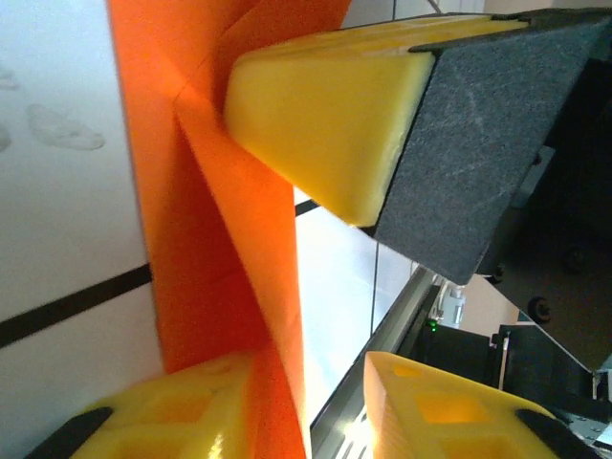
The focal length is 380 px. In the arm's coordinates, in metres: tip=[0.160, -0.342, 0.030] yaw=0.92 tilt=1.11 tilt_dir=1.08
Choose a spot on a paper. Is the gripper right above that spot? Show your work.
Paper: at (220, 268)
Spot straight below the gripper: (261, 353)
Error right in the picture ~ -0.005 m
Error up in the picture ~ 0.024 m
Picture right, in the arm's axes = (cos(yaw), sin(yaw)) = (cos(0.92), sin(0.92)) = (0.606, 0.796)
Picture up, in the arm's axes = (-sin(yaw), cos(yaw)) = (-0.796, 0.606)
Move = error right * picture right + error up * picture up = -0.005 * (0.606, 0.796) + 0.024 * (-0.796, 0.606) = (-0.022, 0.011) m
New position = tip + move = (0.160, -0.342) + (-0.022, 0.011) = (0.138, -0.331) m
Length of the move = sqrt((-0.022)**2 + 0.011**2) = 0.025 m
Lined up (within 0.02 m)? 0.025 >= 0.02, so no
